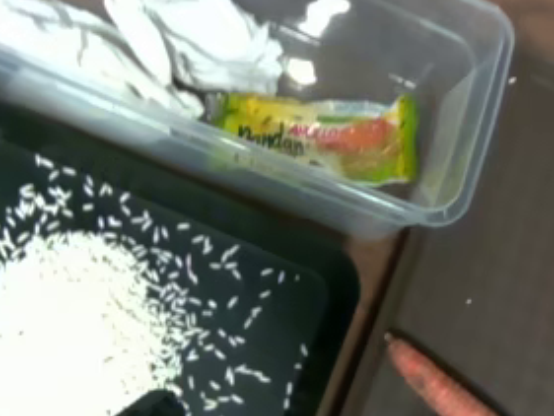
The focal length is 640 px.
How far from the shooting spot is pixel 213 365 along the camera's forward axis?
0.363 m

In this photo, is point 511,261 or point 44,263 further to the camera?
point 511,261

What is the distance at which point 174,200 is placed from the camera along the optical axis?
0.377 meters

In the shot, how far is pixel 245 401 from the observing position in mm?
361

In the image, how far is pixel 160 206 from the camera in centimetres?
38.1

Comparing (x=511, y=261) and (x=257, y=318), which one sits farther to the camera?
(x=511, y=261)

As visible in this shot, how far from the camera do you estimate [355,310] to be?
0.347 m

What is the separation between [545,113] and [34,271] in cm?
34.3

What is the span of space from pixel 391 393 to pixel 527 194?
0.163 m

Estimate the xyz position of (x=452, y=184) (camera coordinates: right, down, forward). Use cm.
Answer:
(9.0, -1.2, 31.9)

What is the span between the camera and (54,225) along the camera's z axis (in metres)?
0.373

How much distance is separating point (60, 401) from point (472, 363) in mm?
231

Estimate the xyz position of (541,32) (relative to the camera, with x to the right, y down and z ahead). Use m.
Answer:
(0.197, -0.132, 0.453)

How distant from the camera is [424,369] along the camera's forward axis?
0.361 m

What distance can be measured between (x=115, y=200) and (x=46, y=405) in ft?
0.370

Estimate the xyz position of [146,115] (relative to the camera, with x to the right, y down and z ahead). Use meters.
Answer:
(-0.058, -0.042, 0.303)

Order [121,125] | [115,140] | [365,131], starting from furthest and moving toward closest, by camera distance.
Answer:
[365,131]
[115,140]
[121,125]

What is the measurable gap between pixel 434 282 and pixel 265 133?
0.139 m

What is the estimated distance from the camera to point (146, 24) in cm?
36.8

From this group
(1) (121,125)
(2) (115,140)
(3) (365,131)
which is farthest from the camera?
(3) (365,131)

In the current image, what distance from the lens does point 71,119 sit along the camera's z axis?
1.186 ft

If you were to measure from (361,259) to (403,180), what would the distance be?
55 millimetres

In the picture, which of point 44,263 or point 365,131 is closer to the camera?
point 44,263
